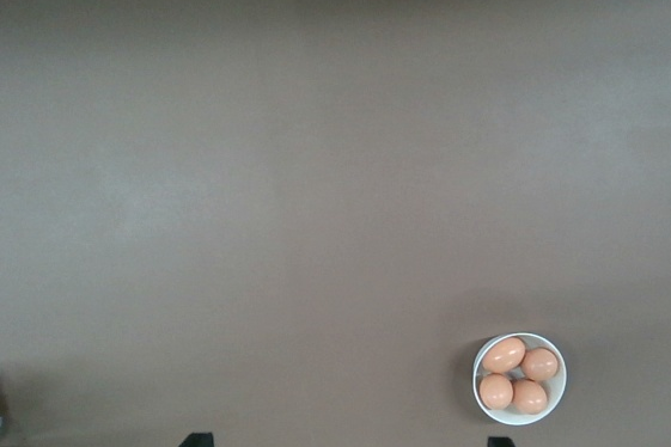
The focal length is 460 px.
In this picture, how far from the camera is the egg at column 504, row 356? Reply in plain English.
Estimated at 57.5 cm.
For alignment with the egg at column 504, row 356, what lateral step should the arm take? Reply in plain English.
That's 16.2 cm to the right.
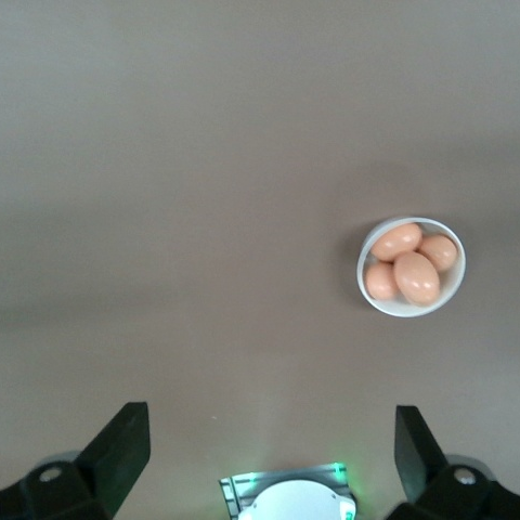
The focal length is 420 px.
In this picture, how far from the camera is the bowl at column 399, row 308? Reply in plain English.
Estimated at 48.6 cm.
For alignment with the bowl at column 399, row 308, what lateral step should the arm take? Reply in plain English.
That's 12.4 cm to the right.
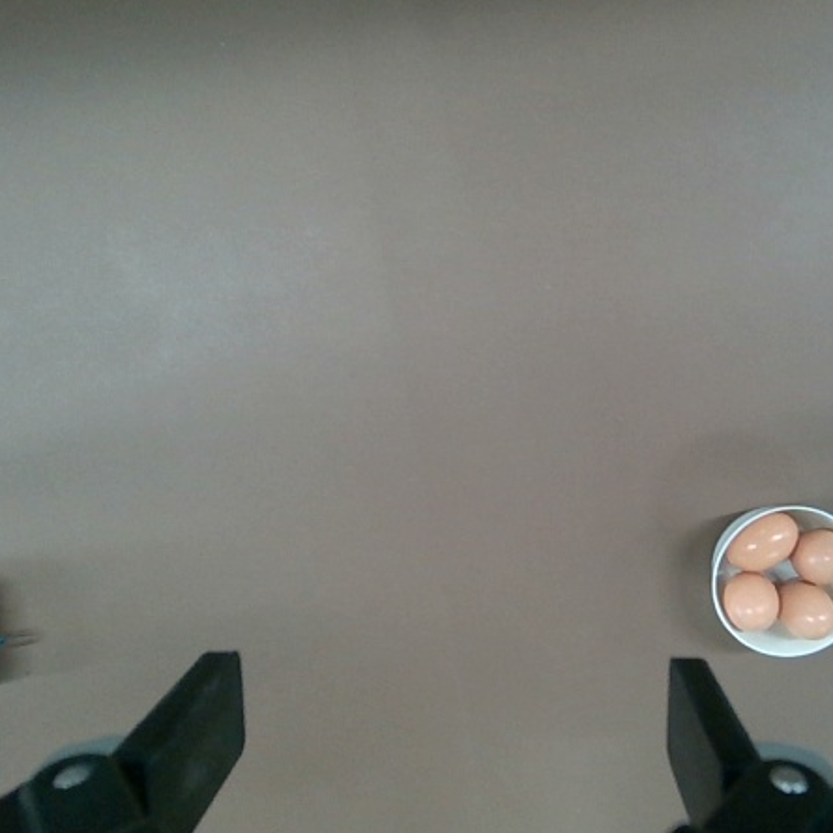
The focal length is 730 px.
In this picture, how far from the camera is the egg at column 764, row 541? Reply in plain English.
Estimated at 54.7 cm.
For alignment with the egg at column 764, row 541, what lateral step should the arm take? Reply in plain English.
That's 20.7 cm to the right.
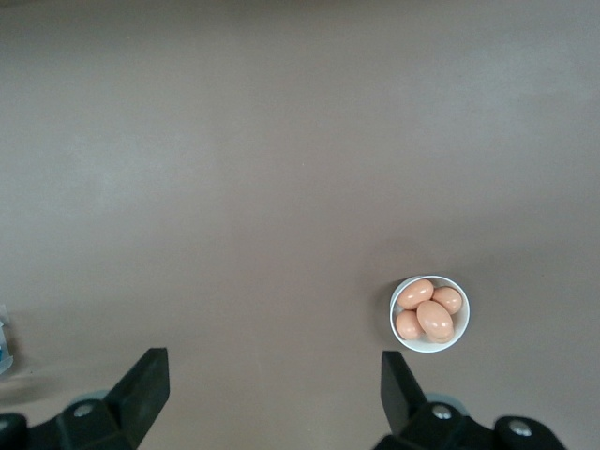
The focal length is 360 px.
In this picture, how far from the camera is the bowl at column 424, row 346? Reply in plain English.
Estimated at 54.2 cm.
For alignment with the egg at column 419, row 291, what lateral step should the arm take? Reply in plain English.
That's 18.7 cm to the right.
